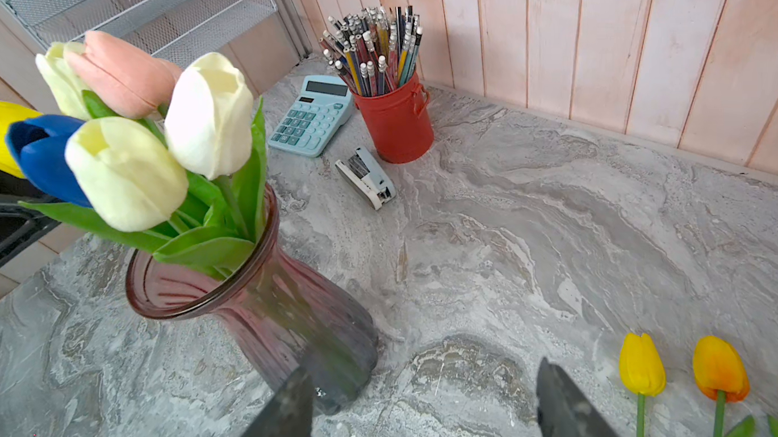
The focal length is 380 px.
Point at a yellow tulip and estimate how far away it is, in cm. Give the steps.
Pixel: (642, 373)
Edge pixels: (619, 373), (659, 358)
Apparent span = √((659 − 619)² + (373 − 358)²) = 43 px
Actual span ≈ 3.3 cm
Depth = focal length × actual span ÷ apparent span = 380 × 3.3 ÷ 43 = 29.2 cm
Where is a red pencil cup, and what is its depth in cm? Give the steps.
Pixel: (396, 113)
Edge pixels: (369, 133), (427, 112)
Apparent span = √((427 − 369)² + (133 − 112)²) = 62 px
Actual span ≈ 8.5 cm
Depth = focal length × actual span ÷ apparent span = 380 × 8.5 ÷ 62 = 52.1 cm
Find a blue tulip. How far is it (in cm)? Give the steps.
Pixel: (37, 143)
Edge pixels: (43, 114), (49, 194)
Apparent span = √((49 − 43)² + (194 − 114)²) = 80 px
Actual span ≈ 3.7 cm
Depth = focal length × actual span ÷ apparent span = 380 × 3.7 ÷ 80 = 17.6 cm
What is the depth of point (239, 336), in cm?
27.1
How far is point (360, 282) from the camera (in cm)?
44.9
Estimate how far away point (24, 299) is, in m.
0.563
